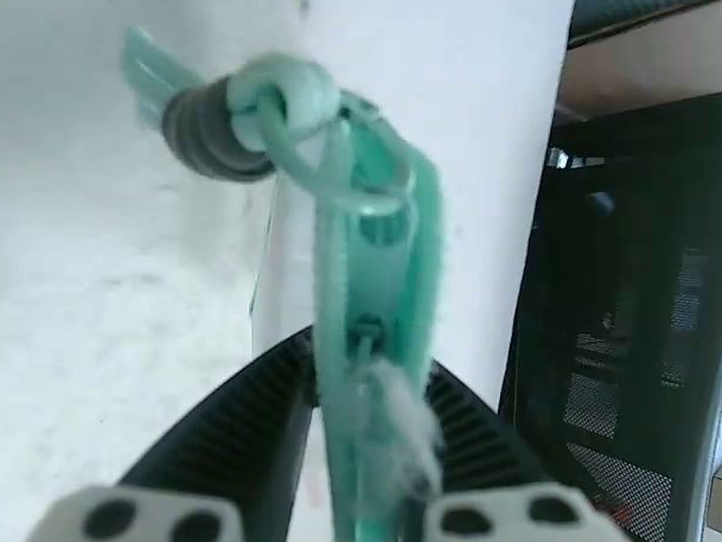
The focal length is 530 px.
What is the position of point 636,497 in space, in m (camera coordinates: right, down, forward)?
(0.278, 0.229, 0.533)

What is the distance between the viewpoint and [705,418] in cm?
46.0

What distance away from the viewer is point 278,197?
13.02 inches

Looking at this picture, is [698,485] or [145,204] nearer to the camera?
[145,204]

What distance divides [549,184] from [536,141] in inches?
9.35

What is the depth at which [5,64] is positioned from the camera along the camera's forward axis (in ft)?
0.768

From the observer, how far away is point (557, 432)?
0.639 m

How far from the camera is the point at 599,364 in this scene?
0.595 metres

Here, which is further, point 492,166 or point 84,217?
point 492,166

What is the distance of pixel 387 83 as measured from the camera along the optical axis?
1.263 feet

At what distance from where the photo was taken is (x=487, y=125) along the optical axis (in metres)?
0.469

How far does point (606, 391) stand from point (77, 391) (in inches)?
20.51

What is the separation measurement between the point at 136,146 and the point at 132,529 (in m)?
0.240

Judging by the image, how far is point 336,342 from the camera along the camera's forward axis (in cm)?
10.8

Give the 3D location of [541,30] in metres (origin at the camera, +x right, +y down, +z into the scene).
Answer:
(0.172, -0.230, 0.509)

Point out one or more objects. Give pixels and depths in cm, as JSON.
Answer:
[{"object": "teal pouch", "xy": [372, 262], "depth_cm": 10.8}]

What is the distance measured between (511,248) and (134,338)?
35.7 cm

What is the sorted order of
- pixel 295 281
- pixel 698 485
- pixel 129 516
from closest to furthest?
pixel 129 516 → pixel 295 281 → pixel 698 485
